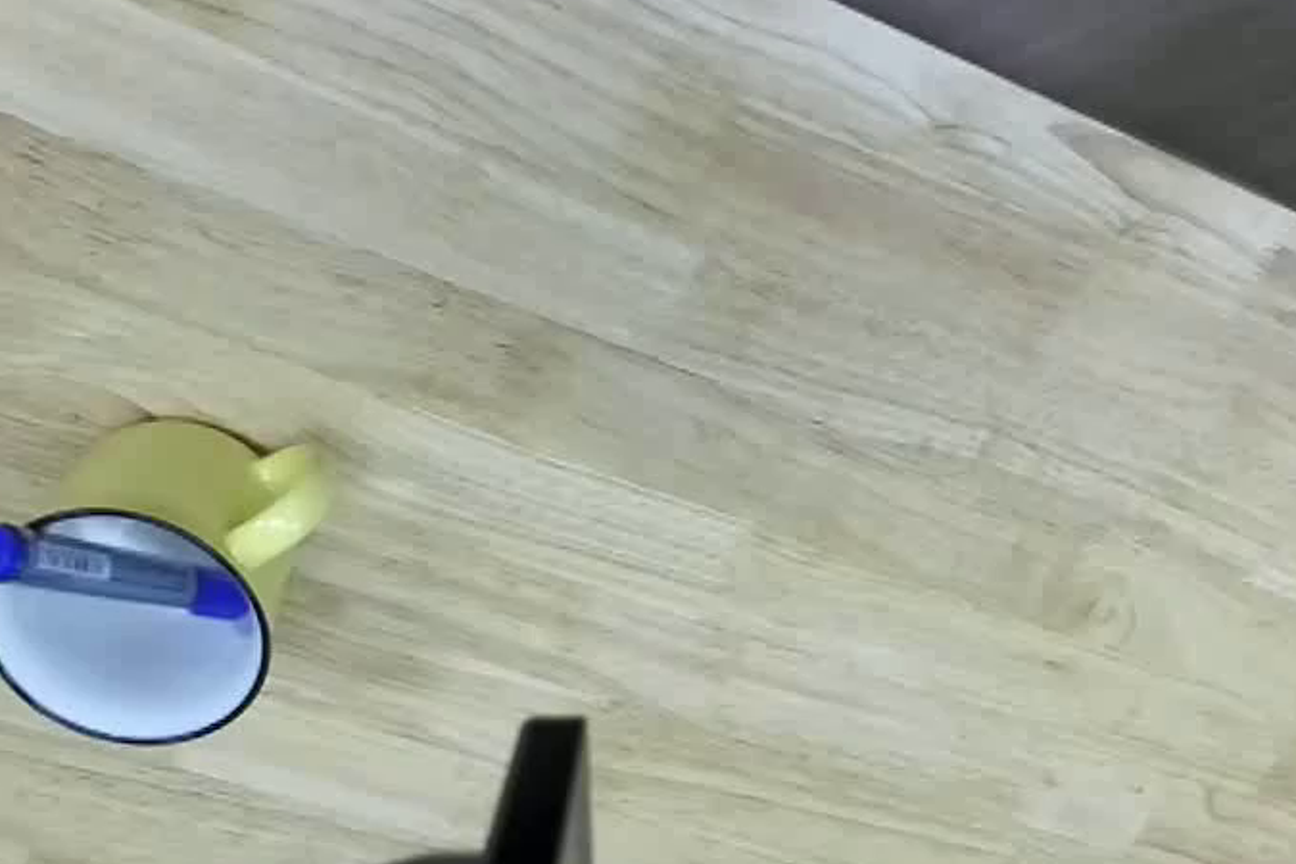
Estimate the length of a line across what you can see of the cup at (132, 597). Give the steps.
True size ≈ 12.0 cm
Opposite edges: (85, 731), (196, 421)
Apparent size = √((196 − 85)² + (731 − 421)²) = 329 px
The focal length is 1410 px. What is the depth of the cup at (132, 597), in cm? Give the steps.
Distance = focal length × true size ÷ apparent size = 1410 × 12.0 ÷ 329 = 51.4 cm
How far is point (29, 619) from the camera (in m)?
0.476
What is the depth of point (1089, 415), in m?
0.554
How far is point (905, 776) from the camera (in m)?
0.646
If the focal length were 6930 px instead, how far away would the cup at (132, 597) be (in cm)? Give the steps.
Distance = focal length × true size ÷ apparent size = 6930 × 12.0 ÷ 329 = 252.8 cm
